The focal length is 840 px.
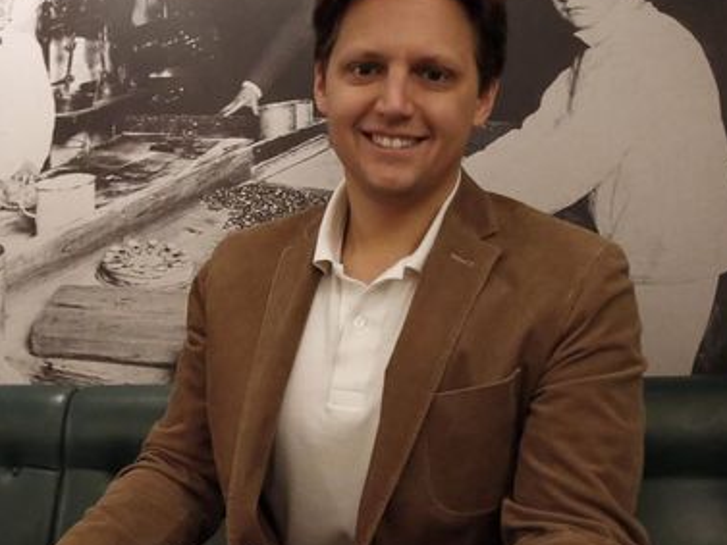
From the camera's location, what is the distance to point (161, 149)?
204cm

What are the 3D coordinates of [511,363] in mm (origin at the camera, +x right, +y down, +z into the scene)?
(173, 108, 1009)

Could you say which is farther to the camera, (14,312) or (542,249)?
(14,312)

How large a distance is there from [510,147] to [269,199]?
0.55 meters

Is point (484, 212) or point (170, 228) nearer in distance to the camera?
point (484, 212)

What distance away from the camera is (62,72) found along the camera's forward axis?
211cm

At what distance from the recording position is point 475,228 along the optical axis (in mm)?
1134

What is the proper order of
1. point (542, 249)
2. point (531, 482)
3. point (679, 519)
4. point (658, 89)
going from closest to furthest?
point (531, 482) < point (542, 249) < point (679, 519) < point (658, 89)

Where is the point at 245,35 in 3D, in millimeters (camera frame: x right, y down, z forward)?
(-284, -564, 2019)

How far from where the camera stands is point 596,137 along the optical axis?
1.84 metres

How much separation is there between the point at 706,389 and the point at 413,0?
0.93m

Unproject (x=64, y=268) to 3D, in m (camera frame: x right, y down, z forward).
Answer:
(-0.76, -0.01, 2.05)

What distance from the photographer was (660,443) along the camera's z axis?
5.14ft

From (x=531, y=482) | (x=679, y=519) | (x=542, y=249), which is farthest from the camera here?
(x=679, y=519)

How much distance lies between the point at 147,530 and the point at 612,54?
138cm

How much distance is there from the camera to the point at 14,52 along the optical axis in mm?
2146

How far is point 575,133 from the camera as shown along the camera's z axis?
1853 mm

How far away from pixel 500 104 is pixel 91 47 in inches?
40.3

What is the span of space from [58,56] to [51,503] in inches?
44.4

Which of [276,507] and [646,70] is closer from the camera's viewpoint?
[276,507]

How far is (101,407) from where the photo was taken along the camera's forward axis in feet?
5.95

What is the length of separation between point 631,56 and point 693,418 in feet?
2.49

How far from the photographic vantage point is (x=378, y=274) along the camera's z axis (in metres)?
1.17
